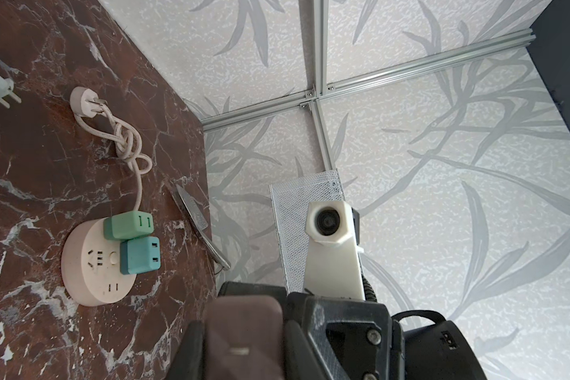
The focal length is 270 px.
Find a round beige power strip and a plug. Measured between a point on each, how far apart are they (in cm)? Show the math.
Round beige power strip: pixel (96, 282), depth ≈ 31.6 cm
Plug: pixel (138, 252), depth ≈ 35.5 cm
Offset in the image plane ≈ 4.1 cm
Depth offset = 35.5 - 31.6 = 3.9 cm
Straight-line distance = √(offset in the image plane² + depth offset²) = √(4.1² + 3.9²) = 5.7 cm
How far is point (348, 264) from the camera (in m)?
0.209
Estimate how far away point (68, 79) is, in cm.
36.9
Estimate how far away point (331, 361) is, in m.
0.123
